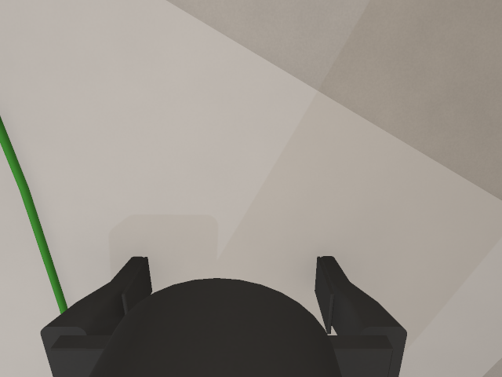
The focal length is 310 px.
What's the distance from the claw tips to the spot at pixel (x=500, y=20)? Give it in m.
0.145 m.
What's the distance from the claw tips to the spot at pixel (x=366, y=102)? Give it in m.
0.093 m.
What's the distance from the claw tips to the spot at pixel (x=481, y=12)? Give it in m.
0.142 m.
